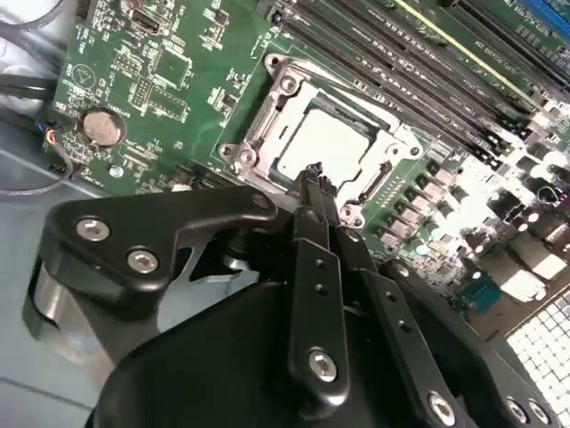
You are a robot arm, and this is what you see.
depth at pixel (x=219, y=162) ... 21 cm
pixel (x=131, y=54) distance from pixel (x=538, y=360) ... 28 cm
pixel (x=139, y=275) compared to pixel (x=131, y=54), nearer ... pixel (x=139, y=275)
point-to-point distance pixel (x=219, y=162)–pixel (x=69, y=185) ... 9 cm
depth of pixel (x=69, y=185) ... 21 cm
